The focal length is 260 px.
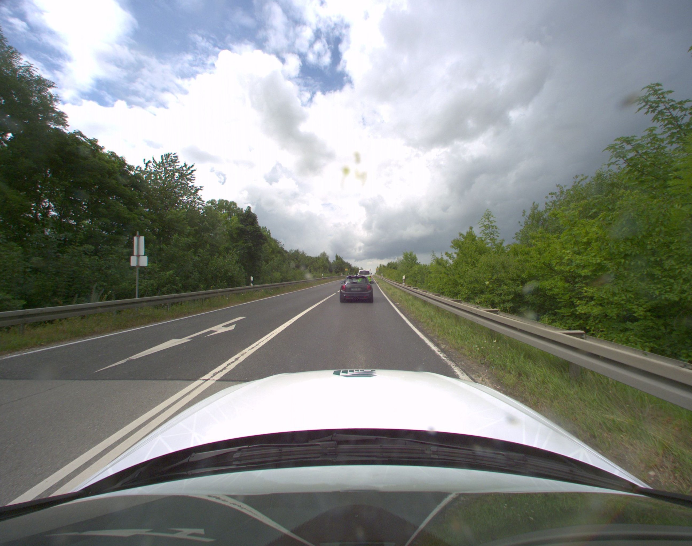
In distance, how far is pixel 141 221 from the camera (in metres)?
15.7

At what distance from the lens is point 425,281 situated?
60.4 feet

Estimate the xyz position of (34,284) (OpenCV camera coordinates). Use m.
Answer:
(-9.66, 0.40, 7.90)

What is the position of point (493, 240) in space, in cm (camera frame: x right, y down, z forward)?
(589, -124, 1069)

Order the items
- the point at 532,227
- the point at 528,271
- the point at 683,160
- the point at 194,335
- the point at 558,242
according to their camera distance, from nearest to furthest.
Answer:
1. the point at 683,160
2. the point at 558,242
3. the point at 194,335
4. the point at 528,271
5. the point at 532,227

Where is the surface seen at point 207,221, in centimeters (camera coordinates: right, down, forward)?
(-1388, -479, 2504)

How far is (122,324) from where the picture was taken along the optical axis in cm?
755

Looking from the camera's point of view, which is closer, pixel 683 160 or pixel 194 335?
pixel 683 160

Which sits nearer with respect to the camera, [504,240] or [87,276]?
[87,276]

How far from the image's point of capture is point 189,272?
13.8 m

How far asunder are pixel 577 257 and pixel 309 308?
9.00m

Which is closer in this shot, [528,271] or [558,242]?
[558,242]

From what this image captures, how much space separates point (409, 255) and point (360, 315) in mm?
25794

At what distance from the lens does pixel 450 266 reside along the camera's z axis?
1142 centimetres

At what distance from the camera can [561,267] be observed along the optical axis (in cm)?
565

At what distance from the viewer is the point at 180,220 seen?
20.8m

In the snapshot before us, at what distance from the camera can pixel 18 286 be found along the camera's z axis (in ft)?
24.1

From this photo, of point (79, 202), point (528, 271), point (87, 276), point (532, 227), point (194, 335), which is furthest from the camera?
point (79, 202)

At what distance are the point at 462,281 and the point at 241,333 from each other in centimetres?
830

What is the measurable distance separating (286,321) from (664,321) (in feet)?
25.9

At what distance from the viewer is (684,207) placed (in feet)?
11.4

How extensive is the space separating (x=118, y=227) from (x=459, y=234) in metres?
19.0

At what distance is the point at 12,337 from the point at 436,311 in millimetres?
10634
